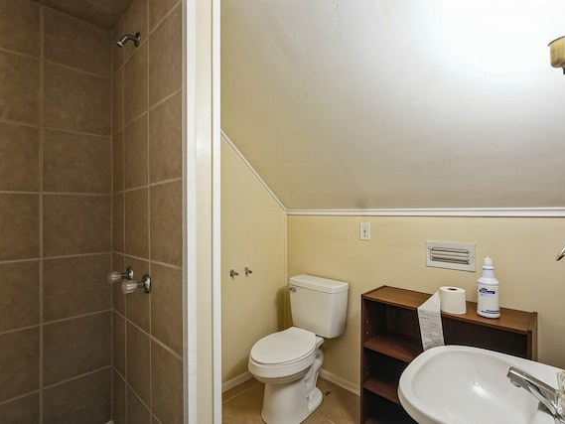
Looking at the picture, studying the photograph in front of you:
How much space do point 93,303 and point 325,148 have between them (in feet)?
4.65

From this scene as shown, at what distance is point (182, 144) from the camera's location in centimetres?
85

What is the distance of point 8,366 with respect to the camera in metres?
1.19

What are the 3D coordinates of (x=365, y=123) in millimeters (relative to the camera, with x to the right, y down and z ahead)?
(399, -423, 1384)

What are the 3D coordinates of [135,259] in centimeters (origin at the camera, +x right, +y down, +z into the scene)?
(-60, 19, 118)

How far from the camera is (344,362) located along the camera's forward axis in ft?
6.59

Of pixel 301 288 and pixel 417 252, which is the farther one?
pixel 301 288

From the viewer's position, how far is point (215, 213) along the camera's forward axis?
877 mm

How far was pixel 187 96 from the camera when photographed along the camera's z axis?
0.83 m

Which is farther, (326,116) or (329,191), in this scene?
(329,191)

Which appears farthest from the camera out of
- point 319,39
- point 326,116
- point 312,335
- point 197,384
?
point 312,335

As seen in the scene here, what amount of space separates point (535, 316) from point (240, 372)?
5.84 feet

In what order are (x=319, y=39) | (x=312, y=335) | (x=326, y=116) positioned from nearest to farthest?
(x=319, y=39), (x=326, y=116), (x=312, y=335)

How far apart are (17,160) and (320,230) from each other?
169cm

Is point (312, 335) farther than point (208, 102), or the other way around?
point (312, 335)

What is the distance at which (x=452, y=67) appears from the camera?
106 cm

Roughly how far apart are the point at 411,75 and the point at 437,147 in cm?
36

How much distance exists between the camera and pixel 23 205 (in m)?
1.22

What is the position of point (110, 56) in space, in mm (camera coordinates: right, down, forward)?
(-858, -779, 1450)

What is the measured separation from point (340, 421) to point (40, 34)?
2.46 m

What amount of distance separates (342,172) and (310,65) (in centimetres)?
64

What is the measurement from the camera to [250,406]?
6.03 ft

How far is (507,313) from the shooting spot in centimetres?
132
